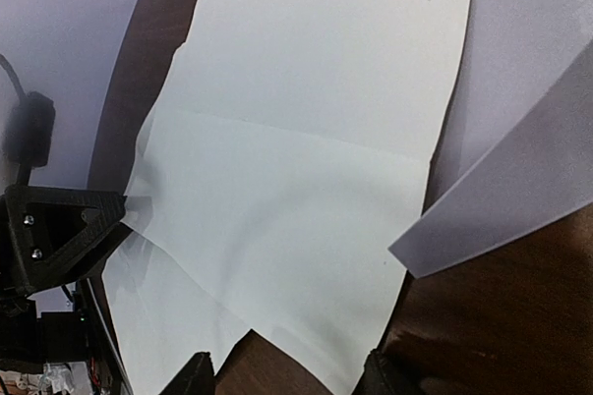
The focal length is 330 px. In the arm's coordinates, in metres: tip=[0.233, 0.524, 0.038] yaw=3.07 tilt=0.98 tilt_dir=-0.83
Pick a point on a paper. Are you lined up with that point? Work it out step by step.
Paper: at (532, 180)
Where the gripper would land if it went straight down: (330, 357)
Gap right in the image ~ 0.068 m
Gap up in the image ~ 0.050 m
Image right, in the arm's axes = (cos(yaw), sin(yaw)) = (cos(3.07), sin(3.07)) = (-0.997, 0.072)
Image up, in the arm's axes = (-sin(yaw), cos(yaw)) = (-0.072, -0.997)
Move = gap right * image right + gap up * image up = 0.068 * (-0.997, 0.072) + 0.050 * (-0.072, -0.997) = (-0.071, -0.045) m
Goal = tip + move = (0.233, 0.524) + (-0.071, -0.045) = (0.162, 0.479) m
Length of the move = sqrt((-0.071)**2 + (-0.045)**2) = 0.084 m
Lined up (within 0.02 m)? 0.084 >= 0.02, so no
